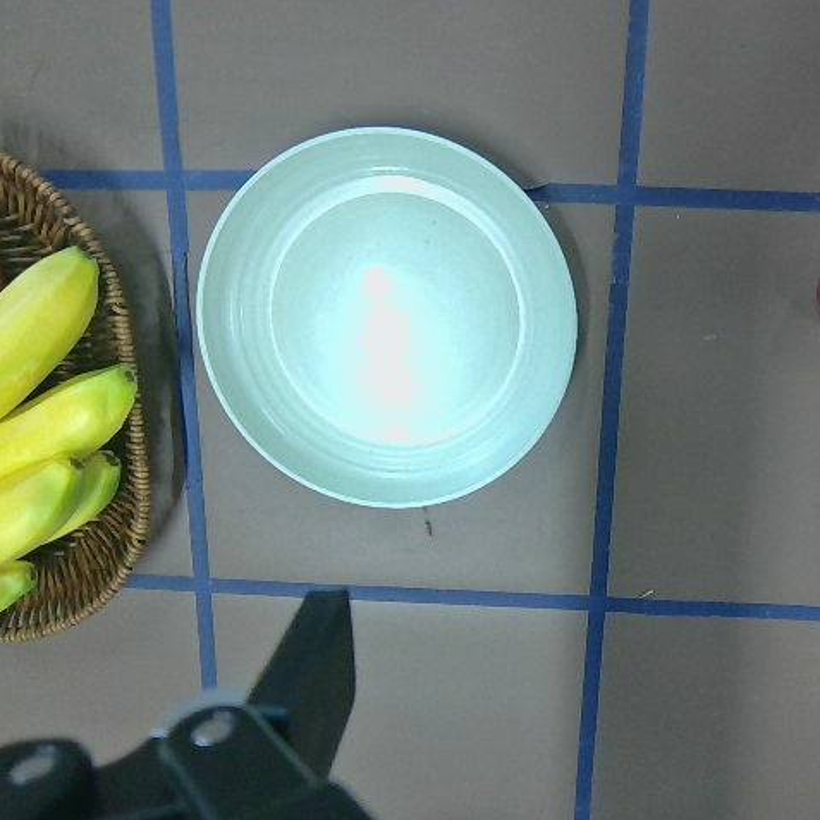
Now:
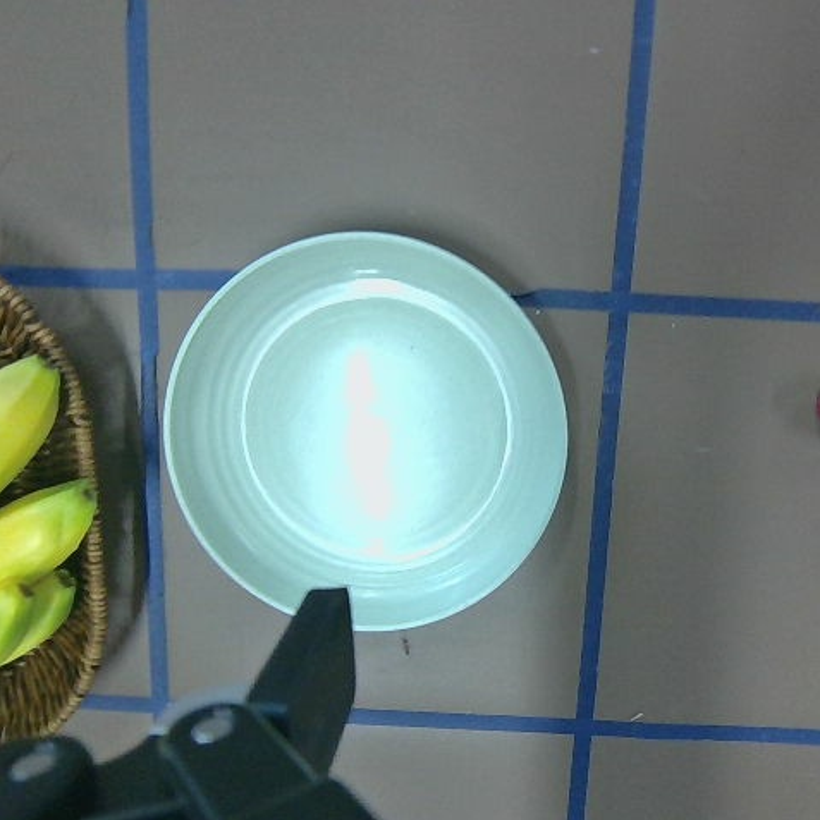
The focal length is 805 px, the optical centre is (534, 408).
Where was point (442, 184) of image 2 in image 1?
[454, 79]
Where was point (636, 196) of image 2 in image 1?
[641, 87]
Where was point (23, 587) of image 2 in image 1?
[73, 460]
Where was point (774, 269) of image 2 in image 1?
[776, 157]
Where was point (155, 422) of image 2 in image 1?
[188, 315]
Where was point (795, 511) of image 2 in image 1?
[796, 396]
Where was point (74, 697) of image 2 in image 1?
[123, 569]
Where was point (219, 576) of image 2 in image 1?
[252, 464]
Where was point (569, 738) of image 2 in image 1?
[584, 614]
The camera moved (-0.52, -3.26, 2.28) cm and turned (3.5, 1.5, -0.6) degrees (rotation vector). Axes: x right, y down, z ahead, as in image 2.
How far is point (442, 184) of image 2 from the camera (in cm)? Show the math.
Same point in image 1: (454, 79)
Lens distortion: small
Corrected for the turn = (454, 79) rotated by (-3.5, -1.5, 0.6) degrees = (438, 133)
Parallax in y = 133 - 184 = -51 px
Pixels from centre = 133 - 408 = -275 px
Depth = (focal length · move down - pixels from centre · move ahead) / parallax = (805 · (-3.26) - (-275) · 2.28) / (-51) = (-2624.3 - (-627)) / (-51) = -1997.3 / (-51) = 39.2 cm
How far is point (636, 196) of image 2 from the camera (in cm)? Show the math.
Same point in image 1: (641, 87)
Lens distortion: small
Corrected for the turn = (641, 87) rotated by (-3.5, -1.5, 0.6) degrees = (621, 145)
Parallax in y = 145 - 196 = -51 px
Pixels from centre = 145 - 408 = -263 px
Depth = (focal length · move down - pixels from centre · move ahead) / parallax = (805 · (-3.26) - (-263) · 2.28) / (-51) = (-2624.3 - (-599.64)) / (-51) = -2024.66 / (-51) = 39.7 cm
